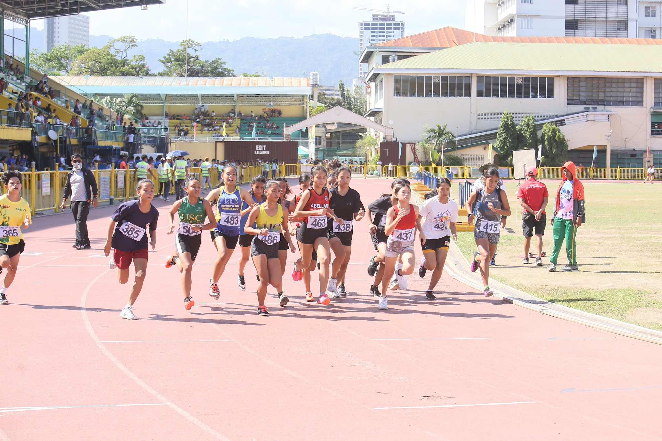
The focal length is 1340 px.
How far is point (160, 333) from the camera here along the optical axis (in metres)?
15.5

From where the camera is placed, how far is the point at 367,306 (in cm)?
1878

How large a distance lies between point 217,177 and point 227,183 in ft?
198

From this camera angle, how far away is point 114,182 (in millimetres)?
55000

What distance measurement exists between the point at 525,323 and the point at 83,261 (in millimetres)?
12227

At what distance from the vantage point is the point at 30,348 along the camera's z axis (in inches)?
554

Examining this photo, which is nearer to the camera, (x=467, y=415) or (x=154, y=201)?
(x=467, y=415)

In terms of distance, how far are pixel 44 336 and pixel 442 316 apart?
5.30 metres

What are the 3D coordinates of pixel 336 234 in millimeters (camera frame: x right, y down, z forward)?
(77, 204, 19203)

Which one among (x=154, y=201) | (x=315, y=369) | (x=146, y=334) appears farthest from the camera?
(x=154, y=201)

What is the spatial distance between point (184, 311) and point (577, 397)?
7649 millimetres

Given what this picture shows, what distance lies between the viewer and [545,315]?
17453 millimetres

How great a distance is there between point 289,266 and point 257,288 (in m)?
8.02

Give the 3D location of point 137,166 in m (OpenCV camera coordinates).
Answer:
(-8.04, -2.23, 55.59)

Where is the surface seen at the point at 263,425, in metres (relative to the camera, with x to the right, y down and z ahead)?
(-0.50, 1.54, 10.02)

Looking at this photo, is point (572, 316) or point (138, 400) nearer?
point (138, 400)

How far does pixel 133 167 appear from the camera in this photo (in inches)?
2554

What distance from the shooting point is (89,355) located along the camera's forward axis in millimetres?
13641

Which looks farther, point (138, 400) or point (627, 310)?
point (627, 310)

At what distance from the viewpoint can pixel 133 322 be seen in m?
16.4

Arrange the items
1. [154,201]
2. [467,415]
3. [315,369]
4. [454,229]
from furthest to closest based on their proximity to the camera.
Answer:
[154,201]
[454,229]
[315,369]
[467,415]

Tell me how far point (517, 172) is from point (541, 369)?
32772 mm

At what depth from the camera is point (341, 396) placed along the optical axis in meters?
11.4
